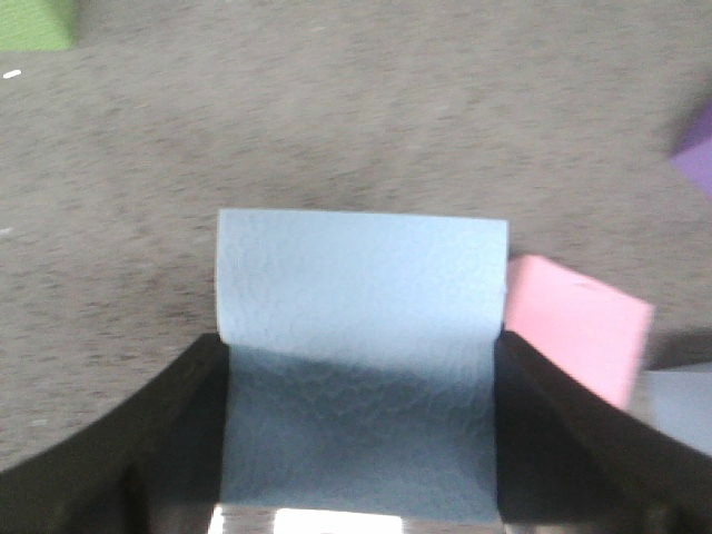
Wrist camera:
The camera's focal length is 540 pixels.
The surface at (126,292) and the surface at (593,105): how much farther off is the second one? Roughly 6.5 centimeters.
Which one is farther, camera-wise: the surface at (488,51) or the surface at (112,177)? the surface at (488,51)
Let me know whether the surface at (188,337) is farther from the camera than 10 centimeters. yep
